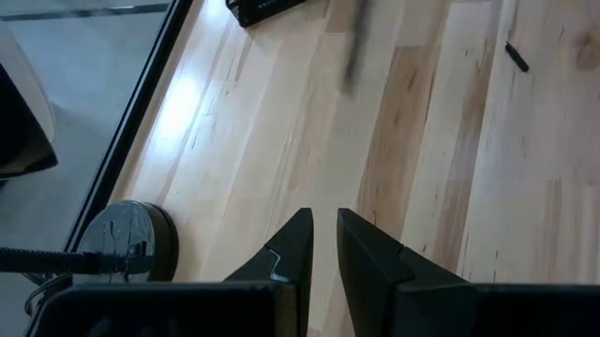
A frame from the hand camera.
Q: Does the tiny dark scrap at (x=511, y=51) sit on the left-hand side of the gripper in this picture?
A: nope
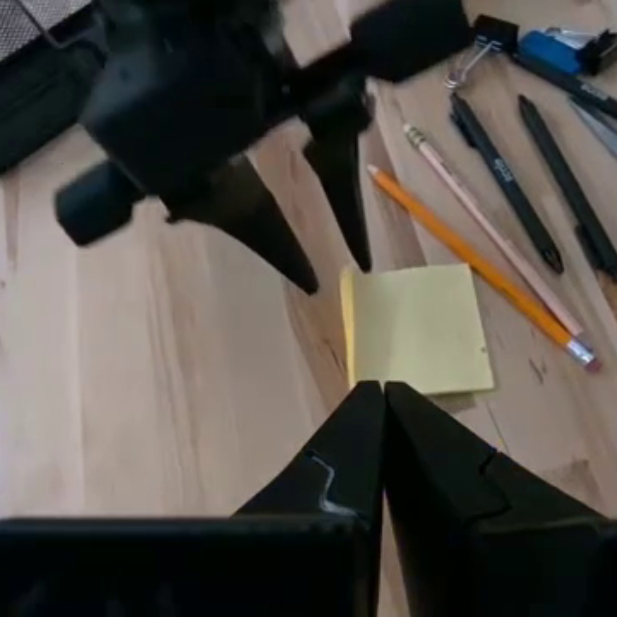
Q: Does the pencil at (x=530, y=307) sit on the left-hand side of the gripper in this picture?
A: nope
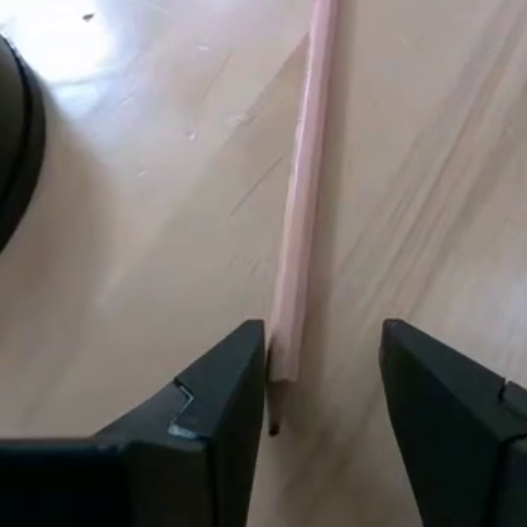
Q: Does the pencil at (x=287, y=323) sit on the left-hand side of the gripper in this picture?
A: yep
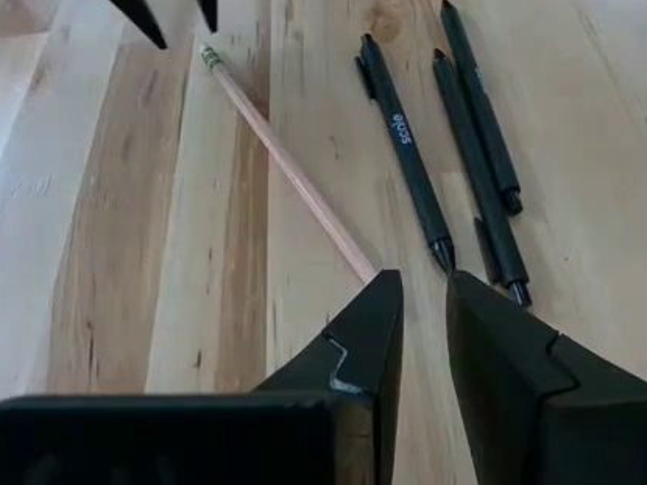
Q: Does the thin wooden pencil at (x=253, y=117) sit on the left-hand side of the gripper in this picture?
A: yep
